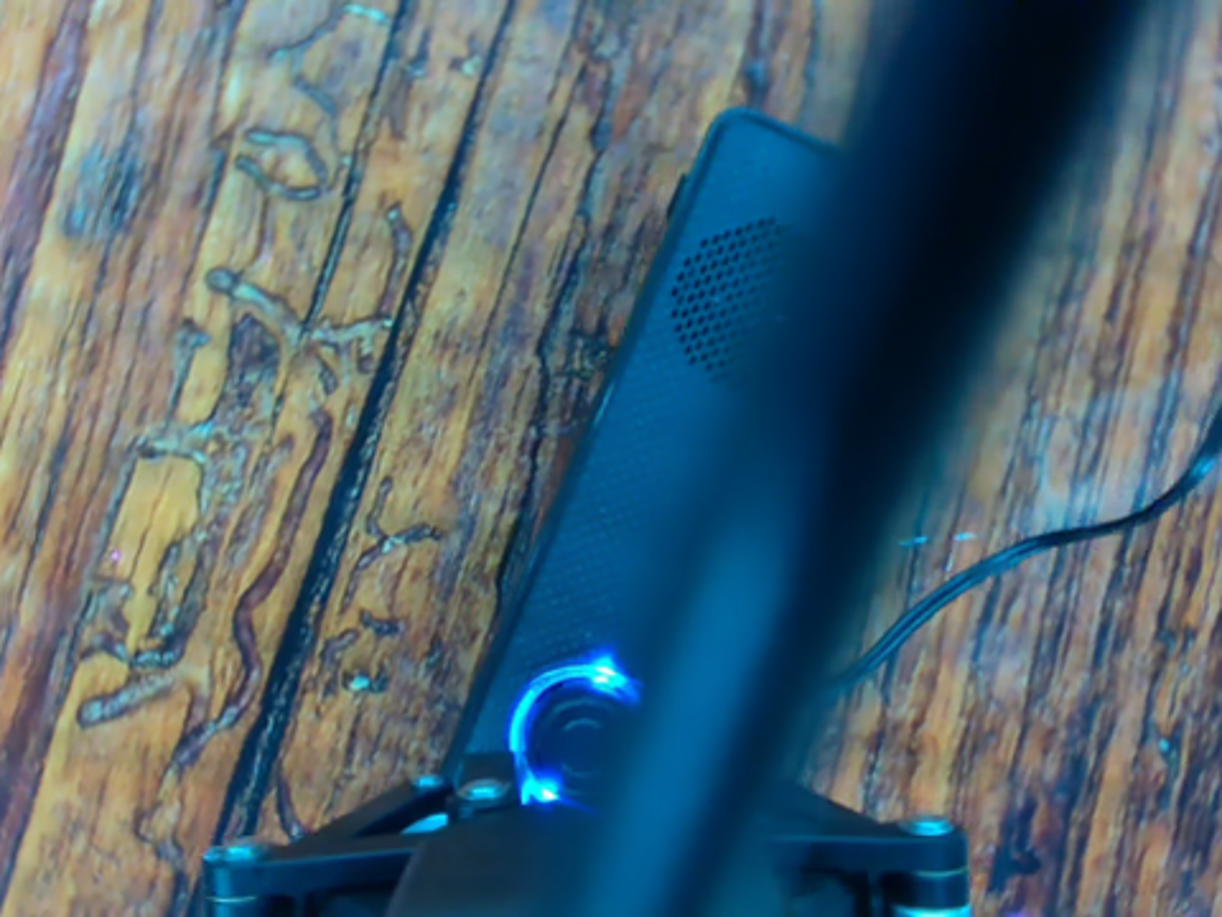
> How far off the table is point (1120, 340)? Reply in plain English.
Its height is 0.0 cm.
